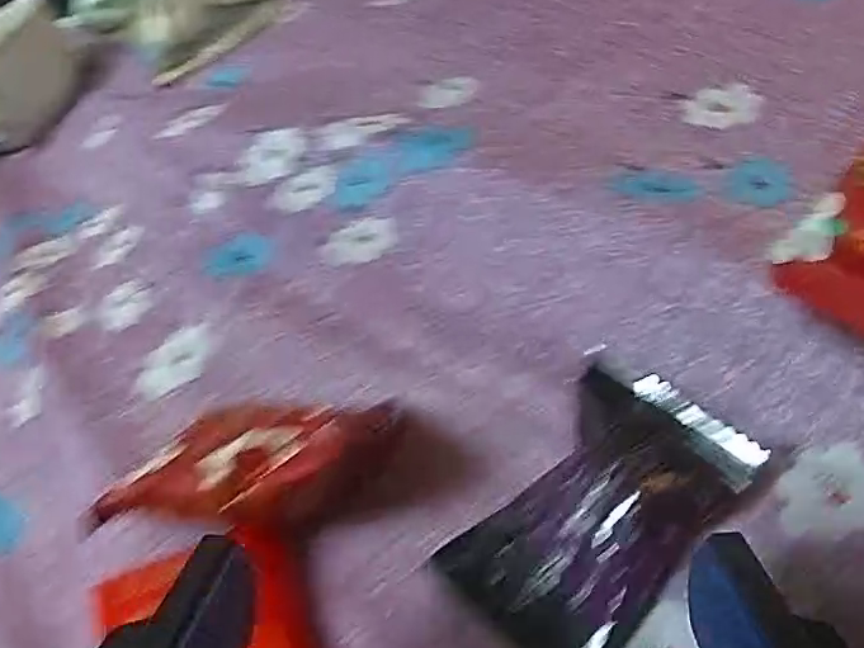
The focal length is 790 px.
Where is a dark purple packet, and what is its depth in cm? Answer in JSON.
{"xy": [599, 537], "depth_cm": 15.0}
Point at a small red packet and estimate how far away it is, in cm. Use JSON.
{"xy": [256, 460], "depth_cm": 15.7}
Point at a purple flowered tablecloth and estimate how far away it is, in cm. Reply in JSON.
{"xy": [509, 220], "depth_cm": 22.3}
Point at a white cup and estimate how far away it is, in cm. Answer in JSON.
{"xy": [13, 93], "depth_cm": 36.6}
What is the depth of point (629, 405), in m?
0.163
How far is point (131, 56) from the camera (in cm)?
40.9
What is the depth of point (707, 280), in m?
0.190
